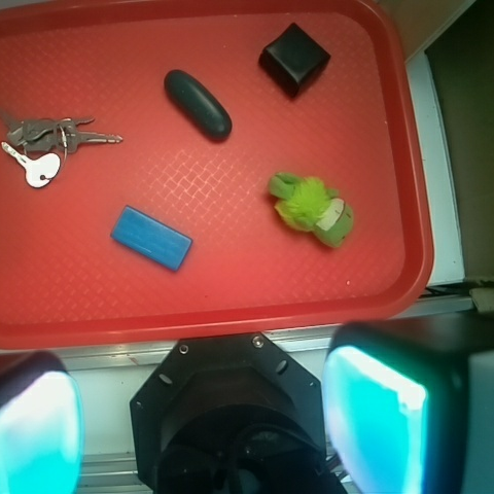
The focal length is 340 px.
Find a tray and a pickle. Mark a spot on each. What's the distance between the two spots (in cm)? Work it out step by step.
Tray: pixel (232, 289), depth: about 29.4 cm
Pickle: pixel (198, 103), depth: about 28.9 cm
Offset across the image: about 16.3 cm
Depth offset = 29.4 - 28.9 = 0.5 cm
Straight-line distance = sqrt(offset across the image^2 + depth offset^2) = sqrt(16.3^2 + 0.5^2) = 16.3 cm
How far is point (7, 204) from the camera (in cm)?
29.6
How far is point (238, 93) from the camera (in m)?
0.305
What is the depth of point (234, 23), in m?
0.309
